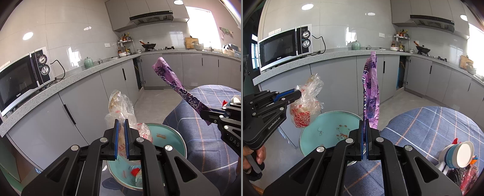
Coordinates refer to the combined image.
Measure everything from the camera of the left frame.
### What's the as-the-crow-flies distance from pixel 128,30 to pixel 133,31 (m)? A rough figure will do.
Around 0.14m, point to point.

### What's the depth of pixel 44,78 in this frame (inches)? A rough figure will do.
Somewhere near 17in.

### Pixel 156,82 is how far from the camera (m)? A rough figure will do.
It's roughly 1.77m from the lens.

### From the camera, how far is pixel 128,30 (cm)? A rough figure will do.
The depth is 190cm.

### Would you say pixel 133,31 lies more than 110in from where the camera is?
No.

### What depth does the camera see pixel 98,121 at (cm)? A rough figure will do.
Depth: 73cm.

